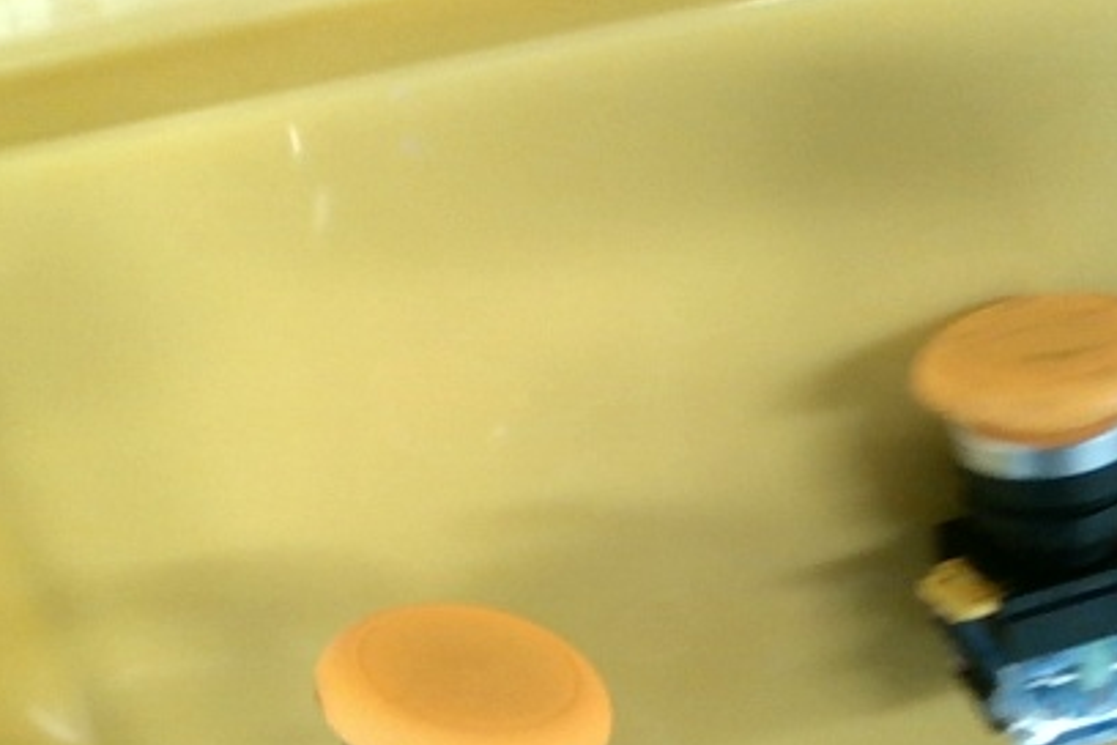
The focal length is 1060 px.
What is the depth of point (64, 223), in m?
0.172
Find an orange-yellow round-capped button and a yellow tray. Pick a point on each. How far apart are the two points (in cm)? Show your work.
Orange-yellow round-capped button: at (464, 699), depth ≈ 12.8 cm
Yellow tray: at (146, 297), depth ≈ 17.8 cm
Offset across the image ≈ 8.2 cm
Depth offset = 17.8 − 12.8 = 5.0 cm
Straight-line distance = √(offset across the image² + depth offset²) = √(8.2² + 5.0²) = 9.6 cm
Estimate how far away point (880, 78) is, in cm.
17.2
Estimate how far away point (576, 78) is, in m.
0.168
